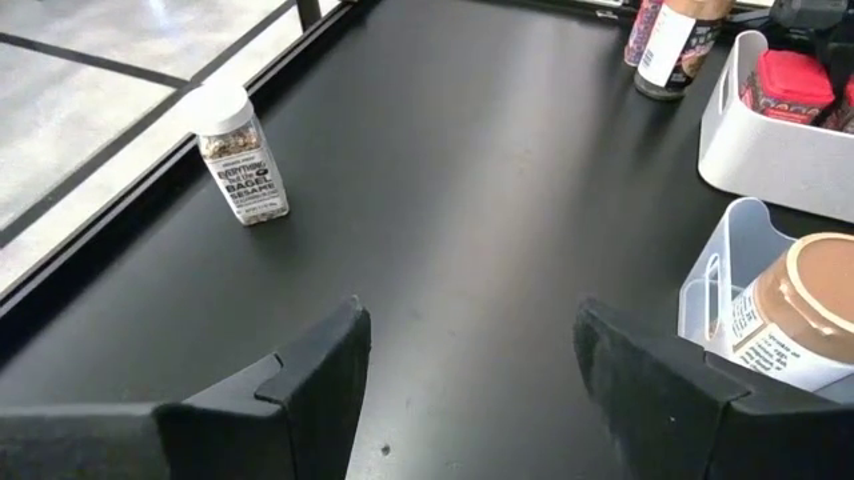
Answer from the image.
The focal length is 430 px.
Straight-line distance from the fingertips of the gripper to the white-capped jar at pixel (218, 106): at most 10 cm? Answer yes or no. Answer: no
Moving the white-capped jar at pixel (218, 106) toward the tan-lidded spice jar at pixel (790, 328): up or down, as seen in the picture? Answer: down
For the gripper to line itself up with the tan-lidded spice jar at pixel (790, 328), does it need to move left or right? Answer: right
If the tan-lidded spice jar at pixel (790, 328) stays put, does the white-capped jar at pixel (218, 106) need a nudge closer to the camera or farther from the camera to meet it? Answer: closer
